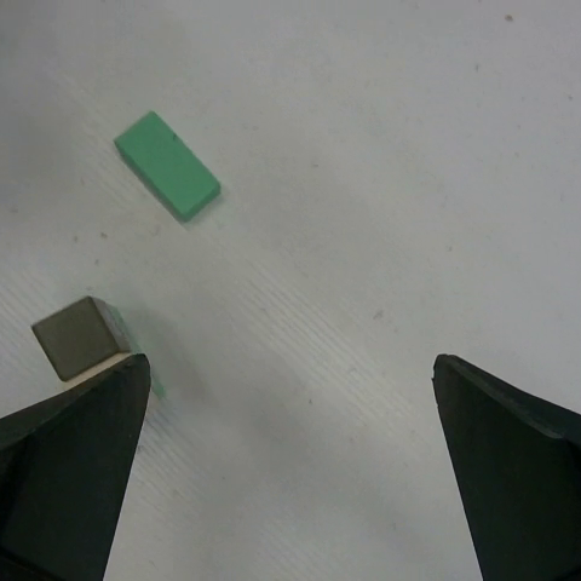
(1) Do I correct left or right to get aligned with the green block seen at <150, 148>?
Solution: left
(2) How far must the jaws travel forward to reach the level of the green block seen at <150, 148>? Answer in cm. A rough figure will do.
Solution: 16 cm
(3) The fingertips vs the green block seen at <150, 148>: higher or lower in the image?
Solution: lower
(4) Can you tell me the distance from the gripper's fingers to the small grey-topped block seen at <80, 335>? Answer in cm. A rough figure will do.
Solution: 11 cm
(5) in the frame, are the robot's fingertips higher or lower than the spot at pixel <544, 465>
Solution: higher
